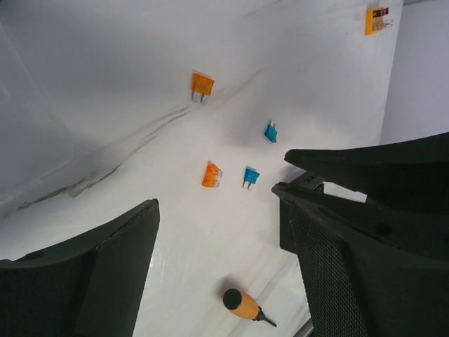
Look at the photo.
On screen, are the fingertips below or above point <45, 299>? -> Above
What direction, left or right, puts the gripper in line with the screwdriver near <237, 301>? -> Right
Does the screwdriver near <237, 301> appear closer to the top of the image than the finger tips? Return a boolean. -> False
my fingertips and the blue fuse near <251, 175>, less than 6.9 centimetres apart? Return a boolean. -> False
